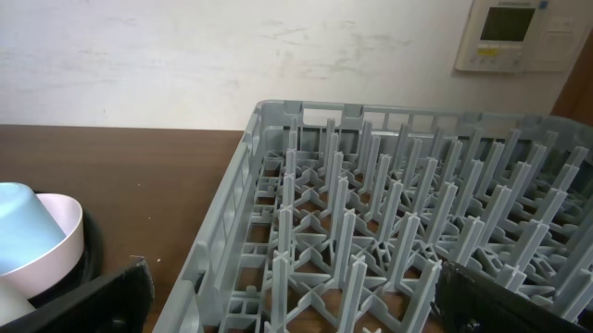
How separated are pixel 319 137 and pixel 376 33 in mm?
223

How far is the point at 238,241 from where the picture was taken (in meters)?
0.29

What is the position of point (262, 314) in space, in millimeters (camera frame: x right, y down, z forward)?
(-26, 123, 246)

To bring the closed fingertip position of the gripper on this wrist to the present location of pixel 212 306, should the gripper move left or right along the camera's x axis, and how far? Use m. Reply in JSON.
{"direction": "left", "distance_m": 0.059}

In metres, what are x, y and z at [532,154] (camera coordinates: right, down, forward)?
(0.354, -0.017, 0.442)

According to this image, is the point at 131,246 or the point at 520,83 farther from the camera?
the point at 520,83

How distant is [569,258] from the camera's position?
0.30 metres

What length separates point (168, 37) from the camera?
53.5 centimetres

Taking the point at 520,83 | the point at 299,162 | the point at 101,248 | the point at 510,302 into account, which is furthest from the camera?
the point at 520,83

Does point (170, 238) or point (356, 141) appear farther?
point (356, 141)

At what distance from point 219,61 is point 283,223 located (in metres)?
0.41

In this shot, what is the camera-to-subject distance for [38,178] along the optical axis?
445 mm

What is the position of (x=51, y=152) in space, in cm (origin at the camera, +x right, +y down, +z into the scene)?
(-41.9, -2.3, 51.5)

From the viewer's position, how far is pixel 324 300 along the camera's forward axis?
10.63 inches

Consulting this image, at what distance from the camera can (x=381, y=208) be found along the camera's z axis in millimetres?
380

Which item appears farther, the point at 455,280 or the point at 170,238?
the point at 170,238

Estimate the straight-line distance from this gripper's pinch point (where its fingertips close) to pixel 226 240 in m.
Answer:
0.17

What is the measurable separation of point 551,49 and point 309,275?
635 mm

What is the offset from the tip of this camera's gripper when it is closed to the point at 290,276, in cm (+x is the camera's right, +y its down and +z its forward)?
(-0.3, 6.8, 18.3)

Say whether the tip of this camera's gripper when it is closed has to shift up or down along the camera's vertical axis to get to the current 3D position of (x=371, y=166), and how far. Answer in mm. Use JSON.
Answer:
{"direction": "up", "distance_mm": 33}

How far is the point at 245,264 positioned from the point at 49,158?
42.6cm

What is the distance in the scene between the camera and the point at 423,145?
0.47m

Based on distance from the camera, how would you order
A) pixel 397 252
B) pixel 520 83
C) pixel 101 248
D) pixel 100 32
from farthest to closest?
pixel 520 83, pixel 100 32, pixel 101 248, pixel 397 252

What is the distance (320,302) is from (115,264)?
216mm

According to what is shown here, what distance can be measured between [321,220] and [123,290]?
0.971 feet

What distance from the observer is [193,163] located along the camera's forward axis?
1.649 ft

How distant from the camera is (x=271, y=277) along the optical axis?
0.915 feet
